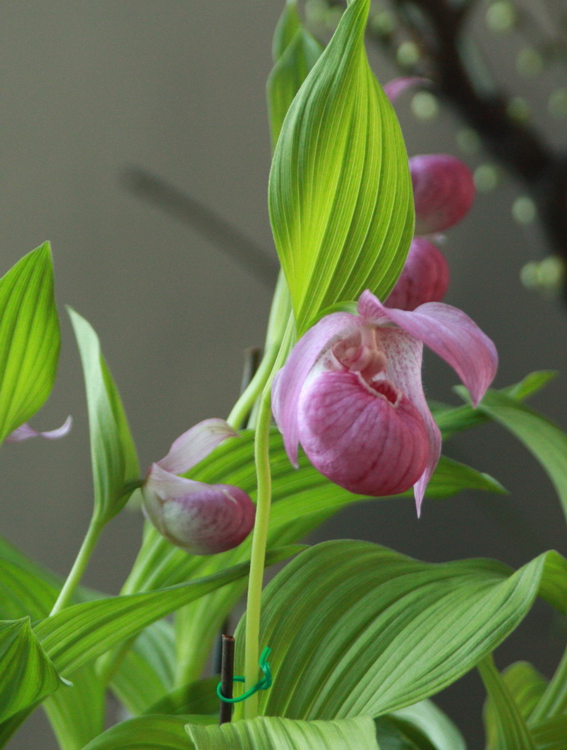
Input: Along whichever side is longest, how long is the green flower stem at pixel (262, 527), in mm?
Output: approximately 130 millimeters
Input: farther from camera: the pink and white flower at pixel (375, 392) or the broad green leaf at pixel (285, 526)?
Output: the broad green leaf
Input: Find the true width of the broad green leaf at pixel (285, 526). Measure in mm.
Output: approximately 45 millimeters
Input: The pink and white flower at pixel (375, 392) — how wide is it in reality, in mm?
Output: approximately 69 millimeters
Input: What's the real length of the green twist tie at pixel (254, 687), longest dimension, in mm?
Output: approximately 22 millimeters
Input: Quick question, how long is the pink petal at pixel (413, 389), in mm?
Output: approximately 63 millimeters
